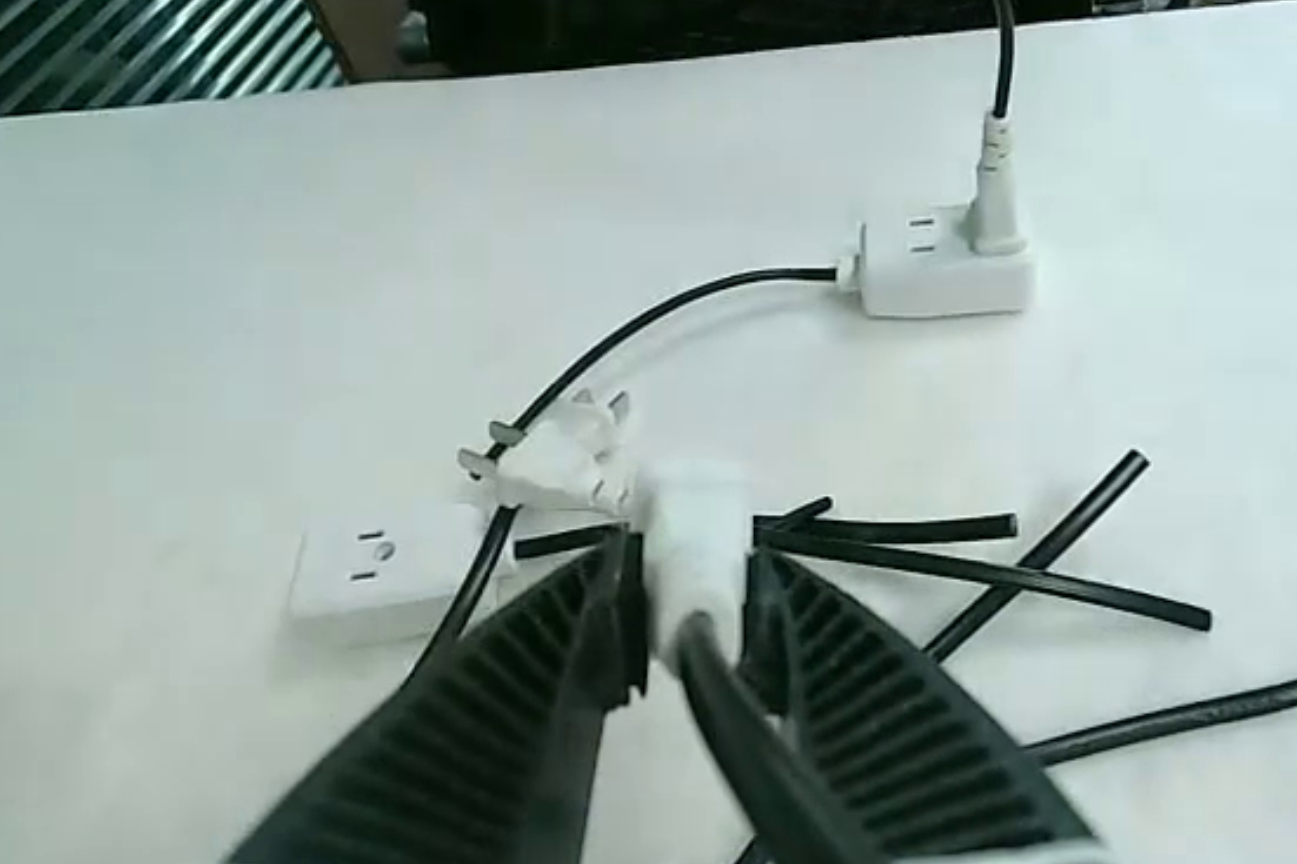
[request] Which direction, right or left, in the image should the white connector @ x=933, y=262 be carried to place it onto the white plug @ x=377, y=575?
[reply] left
[request] To pass between the white plug and the white connector without going around either, which side of the white connector should the fingers skim past, right or left?
[reply] left
